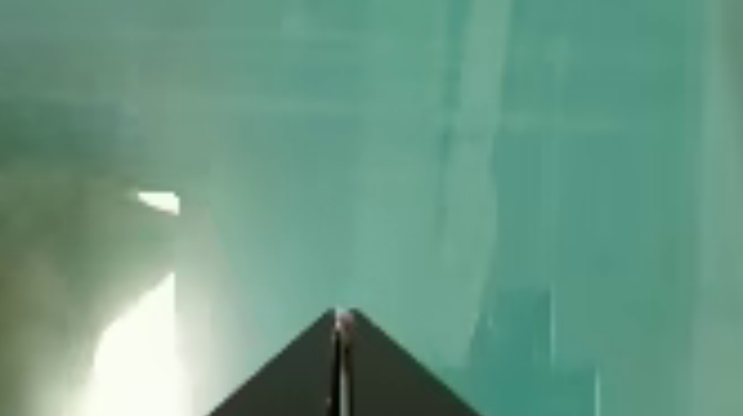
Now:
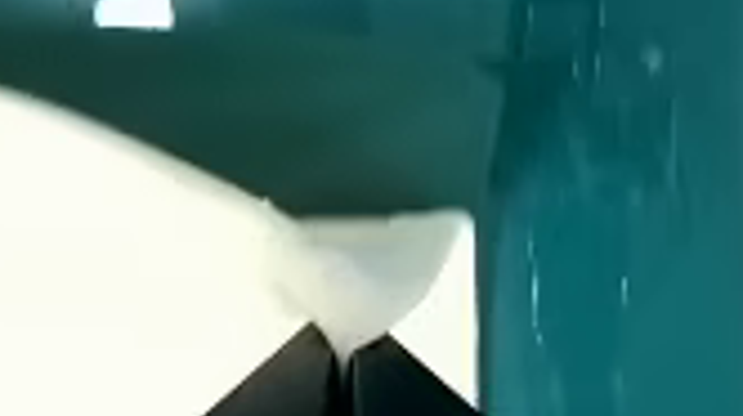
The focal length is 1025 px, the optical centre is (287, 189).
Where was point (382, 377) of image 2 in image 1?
on the gripper
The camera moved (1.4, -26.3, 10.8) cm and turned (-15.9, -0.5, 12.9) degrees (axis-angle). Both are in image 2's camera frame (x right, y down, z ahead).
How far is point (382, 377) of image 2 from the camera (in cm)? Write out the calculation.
Same point in image 1: it moves with the camera, so can't triangulate
Depth by eye: about 13.6 cm
